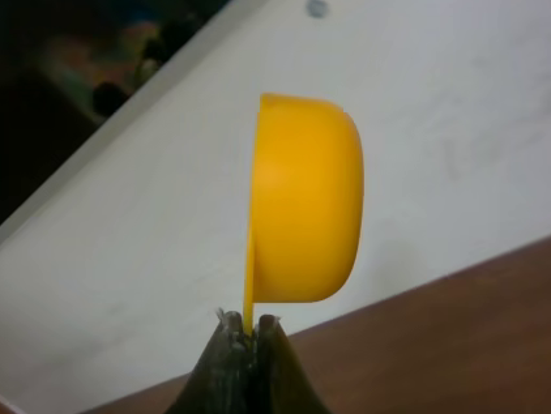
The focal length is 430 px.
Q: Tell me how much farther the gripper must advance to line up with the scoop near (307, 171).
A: 1.6 cm
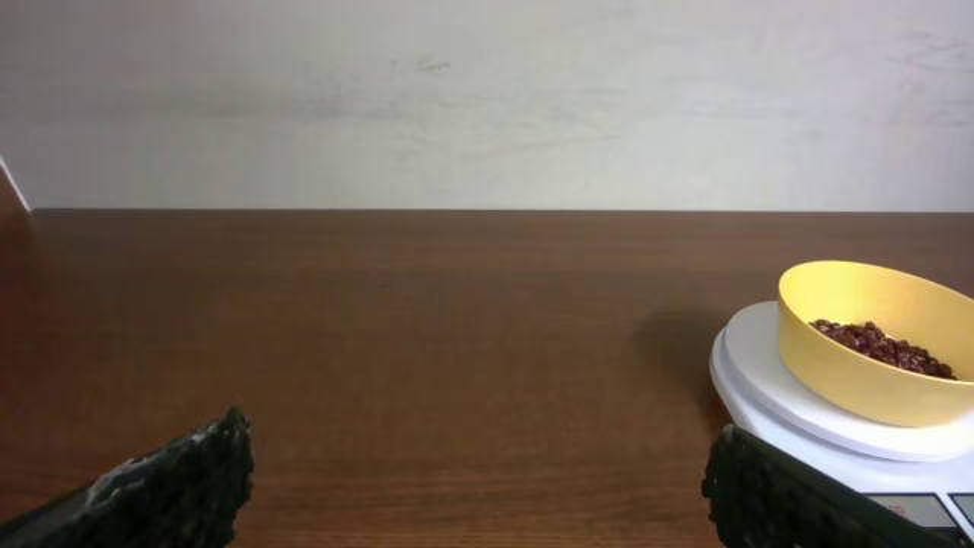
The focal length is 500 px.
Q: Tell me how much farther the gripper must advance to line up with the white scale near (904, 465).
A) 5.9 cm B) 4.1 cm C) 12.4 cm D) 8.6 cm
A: C
